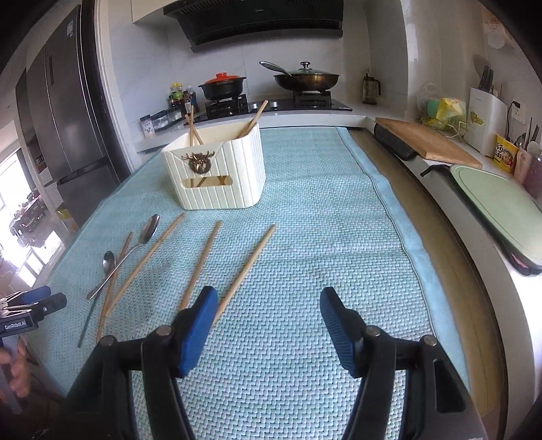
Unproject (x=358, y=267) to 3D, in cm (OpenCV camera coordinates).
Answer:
(11.4, 4.2, 24.3)

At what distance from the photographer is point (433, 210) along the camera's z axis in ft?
1.006

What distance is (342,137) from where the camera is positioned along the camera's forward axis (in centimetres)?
59.7

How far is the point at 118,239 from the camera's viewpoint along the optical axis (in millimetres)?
348

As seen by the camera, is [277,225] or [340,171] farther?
[340,171]

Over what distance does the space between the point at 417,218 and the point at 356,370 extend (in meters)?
0.335

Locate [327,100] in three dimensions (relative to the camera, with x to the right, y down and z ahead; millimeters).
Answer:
(278, -630, 803)

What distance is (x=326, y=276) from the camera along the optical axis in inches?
9.46

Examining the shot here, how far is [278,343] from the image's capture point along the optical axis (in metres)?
0.189

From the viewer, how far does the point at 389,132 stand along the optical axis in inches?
18.13

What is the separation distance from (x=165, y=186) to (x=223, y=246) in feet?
0.989

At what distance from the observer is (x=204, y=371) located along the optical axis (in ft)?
0.557

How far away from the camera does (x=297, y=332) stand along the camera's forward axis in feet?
0.640

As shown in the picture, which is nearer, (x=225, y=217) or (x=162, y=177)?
(x=225, y=217)

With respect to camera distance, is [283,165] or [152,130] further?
[152,130]

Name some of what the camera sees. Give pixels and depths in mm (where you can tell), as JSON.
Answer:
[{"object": "cream ribbed utensil holder", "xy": [217, 172], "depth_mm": 316}, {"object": "black pot", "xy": [222, 86], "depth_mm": 806}, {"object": "teal mat", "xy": [322, 220], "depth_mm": 323}, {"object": "green board", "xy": [498, 203]}, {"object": "lidded pan", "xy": [305, 79], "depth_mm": 712}, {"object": "wooden board", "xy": [427, 142], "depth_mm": 361}]

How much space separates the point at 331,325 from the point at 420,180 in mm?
410

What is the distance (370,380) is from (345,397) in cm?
13.8
